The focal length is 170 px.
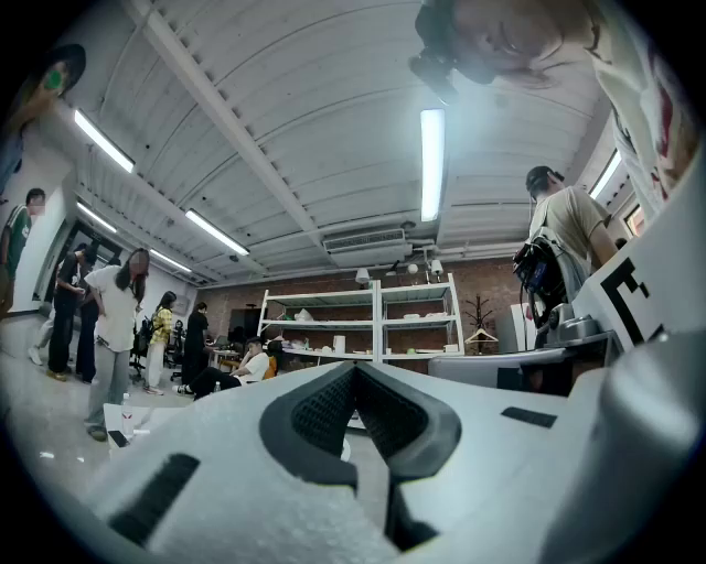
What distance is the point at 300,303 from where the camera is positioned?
3189mm

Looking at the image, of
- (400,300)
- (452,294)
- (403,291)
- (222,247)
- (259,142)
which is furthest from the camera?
(222,247)

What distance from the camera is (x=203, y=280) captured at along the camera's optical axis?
207.97 inches

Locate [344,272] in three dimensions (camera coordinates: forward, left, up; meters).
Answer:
(3.522, 0.199, 0.169)

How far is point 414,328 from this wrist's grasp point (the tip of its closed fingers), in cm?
279.0

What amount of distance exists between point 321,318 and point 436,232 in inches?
106.62

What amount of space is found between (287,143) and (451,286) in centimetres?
268.8

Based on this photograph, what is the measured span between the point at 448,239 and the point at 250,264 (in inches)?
180.41

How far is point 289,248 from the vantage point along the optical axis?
3.448 m

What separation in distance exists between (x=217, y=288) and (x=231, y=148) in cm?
554.5

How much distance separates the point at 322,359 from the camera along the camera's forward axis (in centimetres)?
286.2

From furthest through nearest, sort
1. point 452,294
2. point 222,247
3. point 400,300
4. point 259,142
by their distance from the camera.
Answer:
1. point 222,247
2. point 400,300
3. point 452,294
4. point 259,142

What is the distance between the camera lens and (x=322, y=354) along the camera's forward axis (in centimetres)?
222.9

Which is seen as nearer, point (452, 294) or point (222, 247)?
point (452, 294)

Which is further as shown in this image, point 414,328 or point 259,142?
point 414,328

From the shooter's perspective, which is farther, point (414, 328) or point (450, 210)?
point (414, 328)

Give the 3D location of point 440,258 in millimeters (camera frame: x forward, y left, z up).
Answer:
(2769, -1549, 399)

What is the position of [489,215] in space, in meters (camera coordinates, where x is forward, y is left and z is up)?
(2.220, -2.250, 1.090)

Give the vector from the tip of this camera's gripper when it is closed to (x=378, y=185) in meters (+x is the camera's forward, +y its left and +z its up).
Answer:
(1.914, -0.322, 1.319)

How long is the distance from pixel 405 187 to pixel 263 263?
3.836m

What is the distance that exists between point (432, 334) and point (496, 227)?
7.507 ft

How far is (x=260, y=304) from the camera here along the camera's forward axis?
402.8cm

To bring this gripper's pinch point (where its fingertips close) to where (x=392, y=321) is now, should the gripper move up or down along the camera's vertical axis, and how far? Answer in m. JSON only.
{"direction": "down", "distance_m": 0.488}

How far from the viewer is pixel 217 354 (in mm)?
2998

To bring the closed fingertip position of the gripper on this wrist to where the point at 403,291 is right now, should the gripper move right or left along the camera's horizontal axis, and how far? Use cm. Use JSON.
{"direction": "right", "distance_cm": 69.2}

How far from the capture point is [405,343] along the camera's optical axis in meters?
2.577

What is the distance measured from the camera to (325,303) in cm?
312.6
